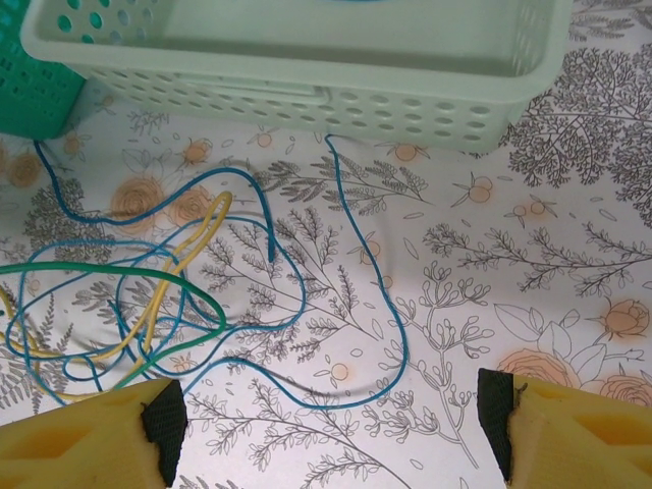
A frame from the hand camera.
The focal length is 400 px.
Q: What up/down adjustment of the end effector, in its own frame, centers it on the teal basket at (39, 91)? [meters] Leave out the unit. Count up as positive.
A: 0.053
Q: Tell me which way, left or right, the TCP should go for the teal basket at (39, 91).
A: left
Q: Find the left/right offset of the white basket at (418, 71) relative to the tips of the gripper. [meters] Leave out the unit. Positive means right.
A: 0.033
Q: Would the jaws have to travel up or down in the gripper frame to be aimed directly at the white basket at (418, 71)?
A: up
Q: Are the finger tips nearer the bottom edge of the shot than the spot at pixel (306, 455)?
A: no
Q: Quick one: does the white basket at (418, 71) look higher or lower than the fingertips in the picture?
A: higher
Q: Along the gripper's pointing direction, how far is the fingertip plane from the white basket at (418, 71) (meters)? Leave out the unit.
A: 0.094
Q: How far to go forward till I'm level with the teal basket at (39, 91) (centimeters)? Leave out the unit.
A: 21.1
